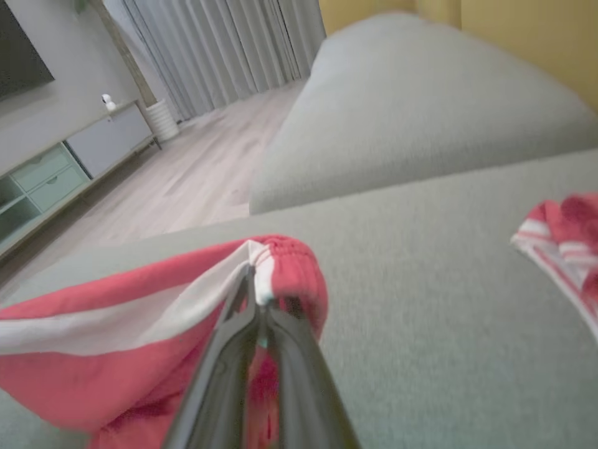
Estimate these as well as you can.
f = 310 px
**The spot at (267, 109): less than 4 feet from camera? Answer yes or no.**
No

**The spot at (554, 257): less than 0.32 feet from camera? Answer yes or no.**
No

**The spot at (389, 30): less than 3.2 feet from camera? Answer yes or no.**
No

